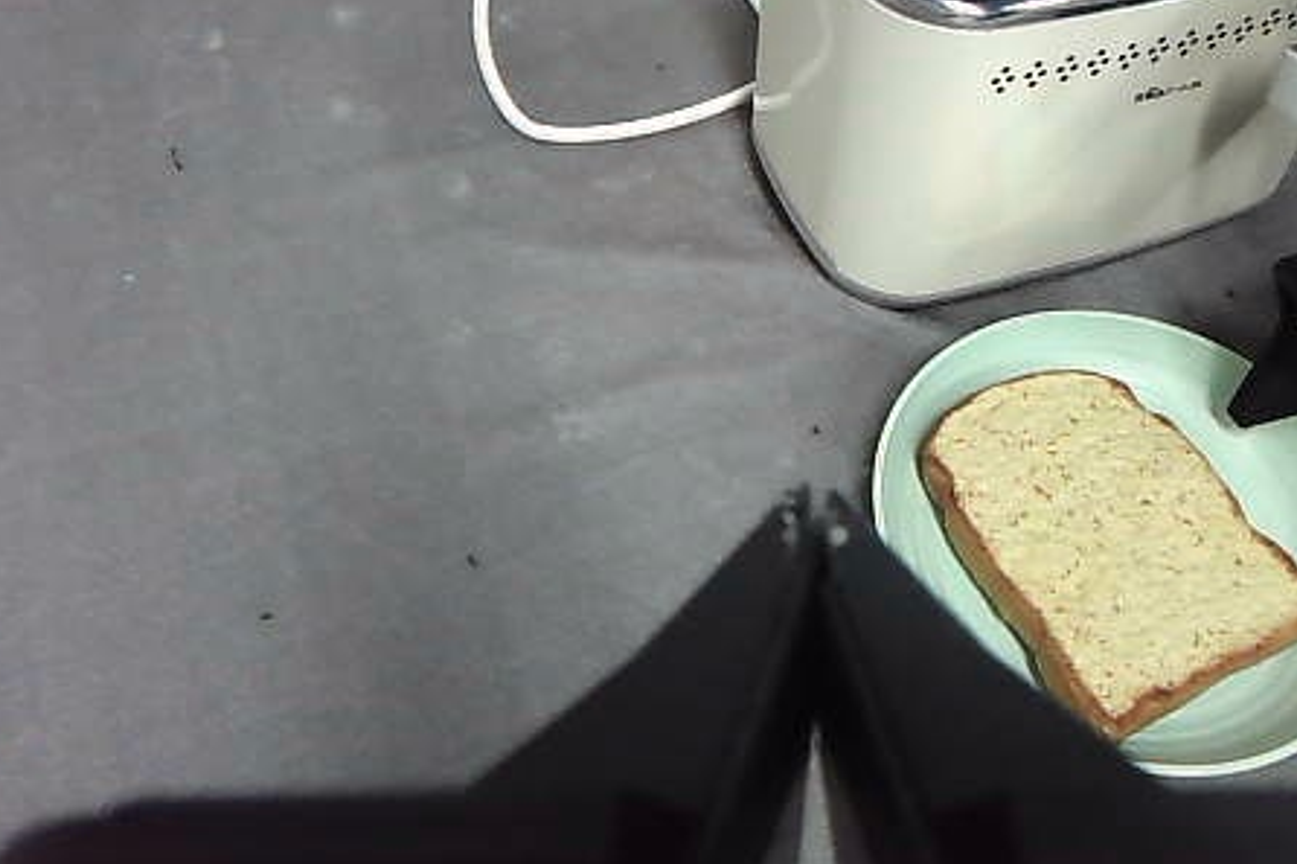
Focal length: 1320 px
> Before I do anything, I need to know how wide the bread near (x=1091, y=522) is. No need to be exact.
136 millimeters
> Report the depth value at the bread near (x=1091, y=522). No need to be exact.
496 millimeters
> How much is the distance from the toaster near (x=1028, y=71) to the bread near (x=1091, y=522)? No need to be exact.
170 millimeters
